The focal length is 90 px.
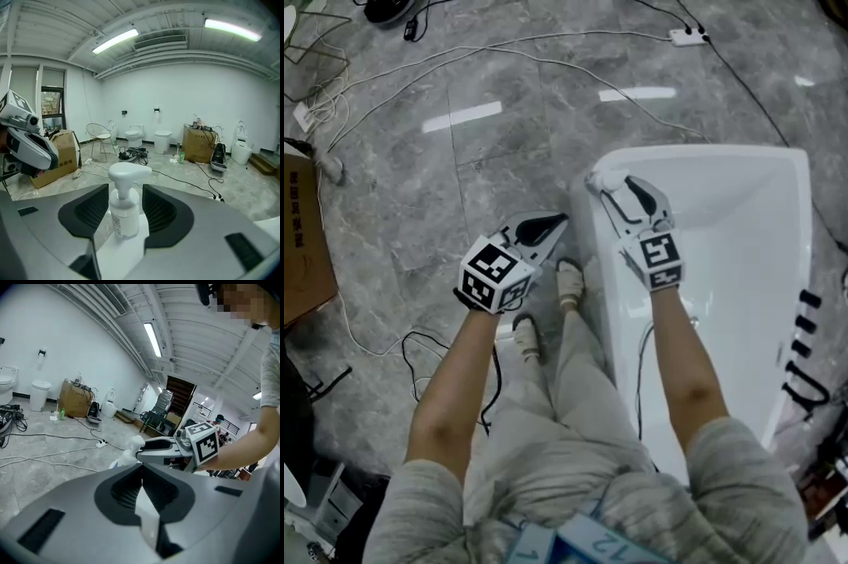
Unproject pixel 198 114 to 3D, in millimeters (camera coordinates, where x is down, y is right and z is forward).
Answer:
(-660, 1560, 2045)

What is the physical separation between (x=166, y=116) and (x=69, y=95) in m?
2.935

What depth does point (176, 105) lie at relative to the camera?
7.254ft

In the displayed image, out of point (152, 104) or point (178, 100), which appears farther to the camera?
point (152, 104)

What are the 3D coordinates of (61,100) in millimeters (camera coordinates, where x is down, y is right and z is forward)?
(-1267, -2364, 1825)

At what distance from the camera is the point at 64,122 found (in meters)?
2.027

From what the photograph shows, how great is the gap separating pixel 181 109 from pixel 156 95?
0.797m

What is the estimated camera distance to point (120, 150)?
208.4 centimetres

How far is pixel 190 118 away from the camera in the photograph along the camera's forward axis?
7.067ft

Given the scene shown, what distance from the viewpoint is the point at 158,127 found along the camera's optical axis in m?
2.542

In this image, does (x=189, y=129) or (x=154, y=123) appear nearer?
(x=189, y=129)

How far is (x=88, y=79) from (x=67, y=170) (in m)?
3.066

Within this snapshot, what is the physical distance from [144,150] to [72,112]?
239.2 centimetres

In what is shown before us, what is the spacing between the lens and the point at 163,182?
3.542 feet

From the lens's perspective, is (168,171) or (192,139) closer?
(168,171)

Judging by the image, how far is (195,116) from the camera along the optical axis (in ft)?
5.942

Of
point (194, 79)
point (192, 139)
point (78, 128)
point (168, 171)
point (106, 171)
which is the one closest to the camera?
point (106, 171)

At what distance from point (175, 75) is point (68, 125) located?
340.7 centimetres

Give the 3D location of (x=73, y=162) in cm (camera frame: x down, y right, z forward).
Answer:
(34.9, -100.2, 103.2)

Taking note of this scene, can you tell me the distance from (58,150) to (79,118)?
6.336ft

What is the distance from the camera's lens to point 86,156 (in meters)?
1.622

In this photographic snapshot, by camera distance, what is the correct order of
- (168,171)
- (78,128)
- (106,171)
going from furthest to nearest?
(78,128), (168,171), (106,171)

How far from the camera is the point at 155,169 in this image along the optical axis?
4.507 feet
